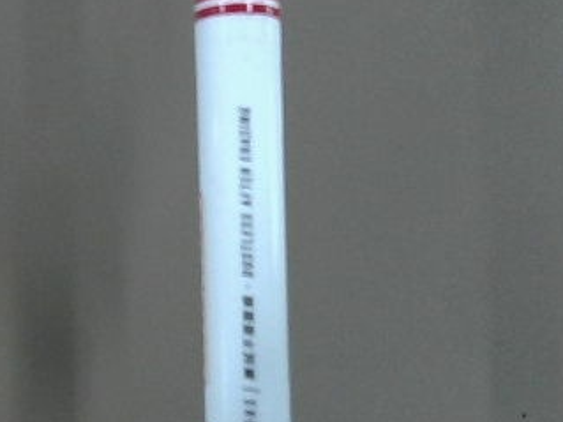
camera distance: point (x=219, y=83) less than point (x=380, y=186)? Yes.
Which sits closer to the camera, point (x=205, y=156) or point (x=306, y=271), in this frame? Point (x=205, y=156).
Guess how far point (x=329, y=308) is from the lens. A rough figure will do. 241 mm.
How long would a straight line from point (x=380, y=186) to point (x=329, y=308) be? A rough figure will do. 38 mm.
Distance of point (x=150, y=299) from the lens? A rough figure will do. 233 mm.
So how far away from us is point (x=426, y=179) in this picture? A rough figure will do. 246 mm.
